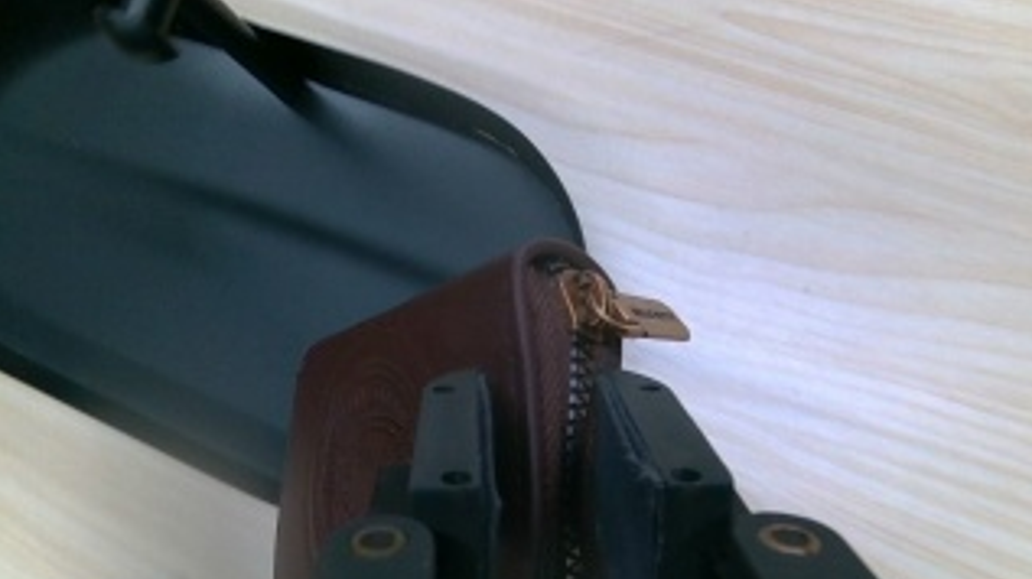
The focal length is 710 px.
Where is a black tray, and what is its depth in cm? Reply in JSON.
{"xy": [141, 222], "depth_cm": 28.4}
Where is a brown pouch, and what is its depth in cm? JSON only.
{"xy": [516, 323], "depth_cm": 12.3}
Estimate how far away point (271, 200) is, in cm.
27.3
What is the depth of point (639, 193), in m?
0.252
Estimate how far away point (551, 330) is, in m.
0.122
